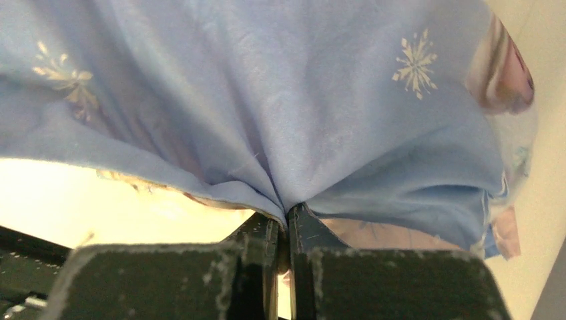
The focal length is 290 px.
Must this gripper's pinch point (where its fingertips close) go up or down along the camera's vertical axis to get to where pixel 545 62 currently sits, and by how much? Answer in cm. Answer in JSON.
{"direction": "up", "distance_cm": 17.9}

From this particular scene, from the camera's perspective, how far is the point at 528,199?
481mm

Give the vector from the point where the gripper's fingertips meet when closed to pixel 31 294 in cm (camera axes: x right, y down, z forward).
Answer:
(-32.6, 15.7, 22.1)

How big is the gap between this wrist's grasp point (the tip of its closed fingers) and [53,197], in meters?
0.38

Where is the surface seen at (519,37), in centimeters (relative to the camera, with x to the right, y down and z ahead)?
(37.9, -19.7, 45.3)

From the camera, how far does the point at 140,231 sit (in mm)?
388

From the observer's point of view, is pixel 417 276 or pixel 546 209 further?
pixel 546 209

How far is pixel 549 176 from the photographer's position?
485 mm

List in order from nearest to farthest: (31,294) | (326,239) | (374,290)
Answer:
1. (374,290)
2. (326,239)
3. (31,294)

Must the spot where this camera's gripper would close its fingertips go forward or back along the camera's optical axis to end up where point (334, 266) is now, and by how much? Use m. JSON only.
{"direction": "back", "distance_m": 0.117}

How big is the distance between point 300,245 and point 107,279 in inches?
2.06

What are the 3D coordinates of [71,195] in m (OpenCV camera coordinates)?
(-0.278, 0.047, 0.376)

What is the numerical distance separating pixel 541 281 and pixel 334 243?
63.4 centimetres

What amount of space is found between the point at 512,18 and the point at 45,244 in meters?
0.76

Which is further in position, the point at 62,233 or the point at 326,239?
the point at 62,233

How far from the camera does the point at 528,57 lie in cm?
45.9

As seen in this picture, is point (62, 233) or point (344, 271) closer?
point (344, 271)

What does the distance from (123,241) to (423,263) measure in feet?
1.43

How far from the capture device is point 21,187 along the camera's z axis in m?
0.37

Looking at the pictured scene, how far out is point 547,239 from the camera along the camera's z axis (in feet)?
1.61

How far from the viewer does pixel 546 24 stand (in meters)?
0.47

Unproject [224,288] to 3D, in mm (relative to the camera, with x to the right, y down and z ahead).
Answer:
(-7, 14, 32)

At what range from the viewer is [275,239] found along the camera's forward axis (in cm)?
8.4

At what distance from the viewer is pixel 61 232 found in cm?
37.7

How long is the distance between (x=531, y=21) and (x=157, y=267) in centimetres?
64.0

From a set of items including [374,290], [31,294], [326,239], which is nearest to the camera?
[374,290]
